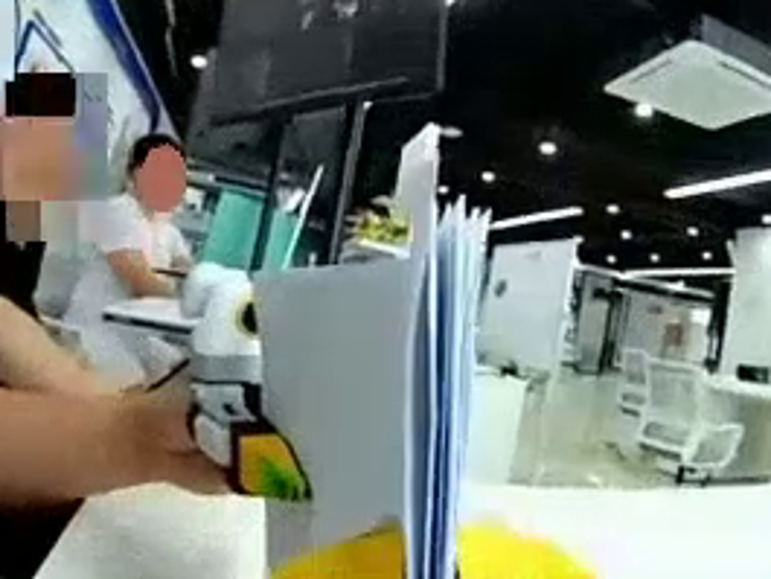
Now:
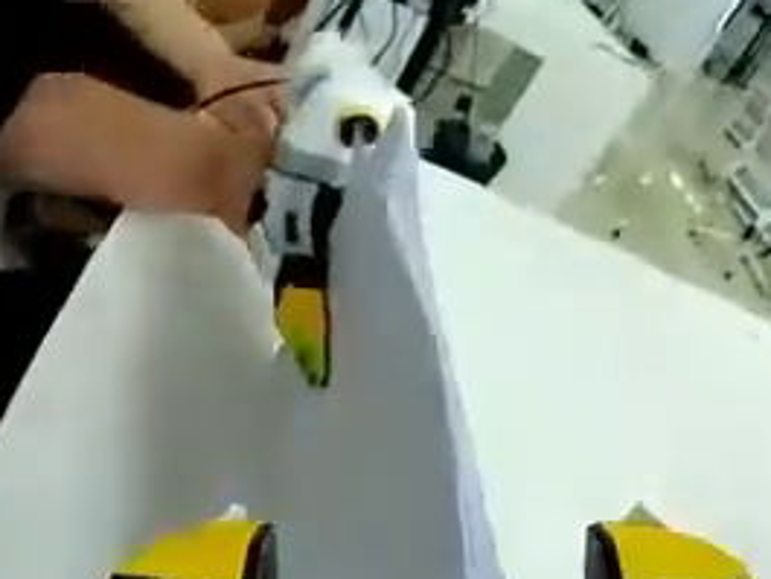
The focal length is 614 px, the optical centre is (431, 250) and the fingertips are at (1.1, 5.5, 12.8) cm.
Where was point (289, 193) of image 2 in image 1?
[218, 394]
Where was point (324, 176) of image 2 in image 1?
[241, 374]
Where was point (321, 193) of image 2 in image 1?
[245, 388]
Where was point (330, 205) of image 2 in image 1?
[255, 390]
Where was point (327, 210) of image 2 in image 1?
[254, 393]
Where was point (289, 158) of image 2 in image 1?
[207, 366]
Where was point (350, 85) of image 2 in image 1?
[236, 287]
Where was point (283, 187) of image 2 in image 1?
[211, 391]
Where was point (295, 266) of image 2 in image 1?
[245, 427]
